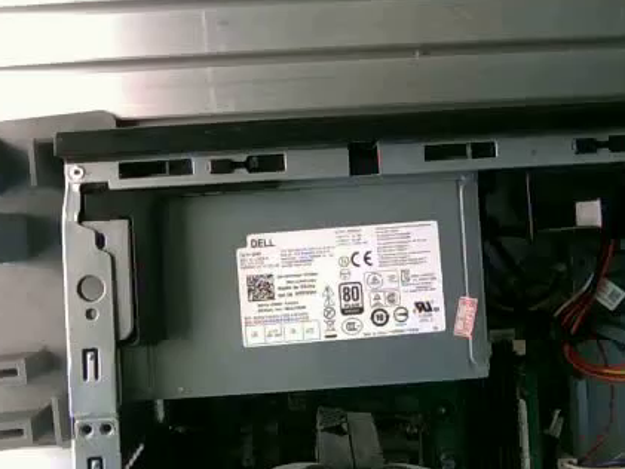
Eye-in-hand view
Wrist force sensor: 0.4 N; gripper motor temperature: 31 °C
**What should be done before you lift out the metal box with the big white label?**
Unplug the computer first.

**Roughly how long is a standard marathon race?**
A standard marathon is about 42 kilometres long.

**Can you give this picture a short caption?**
Inside an opened desktop computer

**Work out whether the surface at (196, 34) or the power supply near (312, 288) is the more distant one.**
The surface at (196, 34) sits farther back.

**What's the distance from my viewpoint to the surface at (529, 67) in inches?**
I'd say 15.0 inches.

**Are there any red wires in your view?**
Yes, there are red wires on the right side.

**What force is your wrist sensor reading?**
The wrist sensor is reading 0.4 N.

